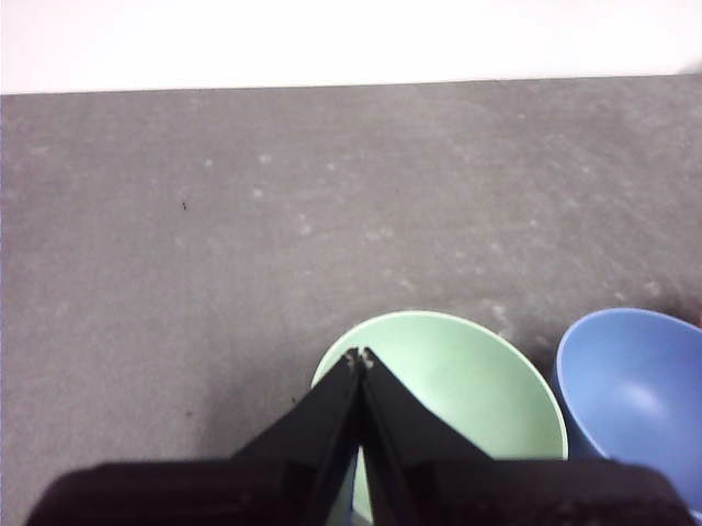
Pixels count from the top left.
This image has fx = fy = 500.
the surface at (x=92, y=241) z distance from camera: 48.2 centimeters
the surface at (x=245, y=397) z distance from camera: 37.1 centimeters
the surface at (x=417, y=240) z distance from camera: 52.7 centimeters
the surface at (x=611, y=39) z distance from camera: 87.3 centimeters
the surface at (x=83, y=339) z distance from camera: 39.8 centimeters
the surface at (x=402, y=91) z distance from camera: 80.2 centimeters
